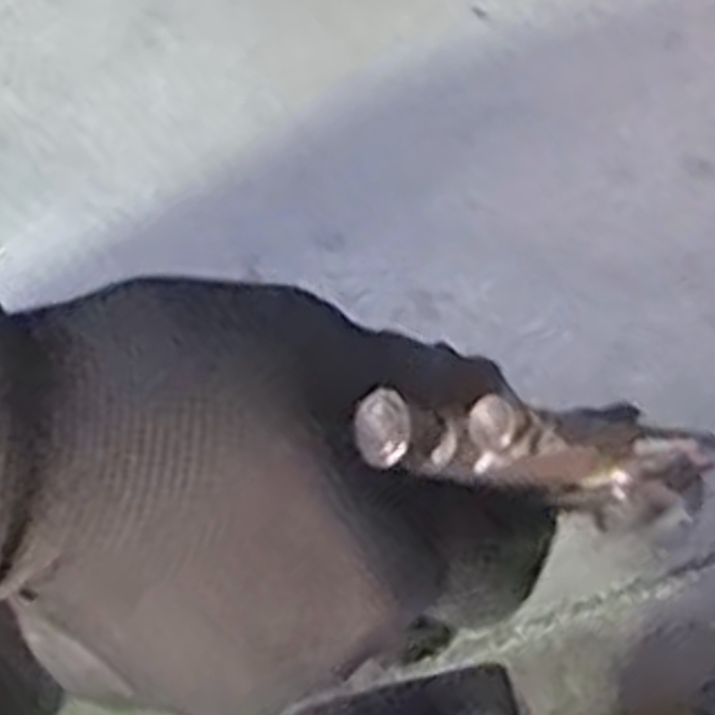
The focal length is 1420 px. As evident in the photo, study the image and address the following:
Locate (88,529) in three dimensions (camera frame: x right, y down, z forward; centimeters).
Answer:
(-5.3, 3.4, 29.5)

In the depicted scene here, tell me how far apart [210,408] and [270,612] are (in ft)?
0.15

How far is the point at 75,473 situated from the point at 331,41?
83.0 centimetres

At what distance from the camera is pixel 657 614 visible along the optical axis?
729 millimetres

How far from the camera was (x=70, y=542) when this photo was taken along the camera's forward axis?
29.6 cm

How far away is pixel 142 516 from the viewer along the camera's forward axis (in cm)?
29.4

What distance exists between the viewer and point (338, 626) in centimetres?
30.2

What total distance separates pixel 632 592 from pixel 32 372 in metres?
0.50

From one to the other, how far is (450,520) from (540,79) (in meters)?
0.78

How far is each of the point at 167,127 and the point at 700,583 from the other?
20.59 inches

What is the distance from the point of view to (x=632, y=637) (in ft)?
2.36

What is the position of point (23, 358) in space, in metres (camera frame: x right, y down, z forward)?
(-0.067, 0.000, 0.295)

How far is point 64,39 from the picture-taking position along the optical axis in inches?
44.24

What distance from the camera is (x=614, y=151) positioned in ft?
3.21

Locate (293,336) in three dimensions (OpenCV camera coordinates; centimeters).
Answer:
(-1.4, -0.5, 31.1)

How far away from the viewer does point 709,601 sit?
2.390 feet

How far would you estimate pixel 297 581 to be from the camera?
29.9 cm
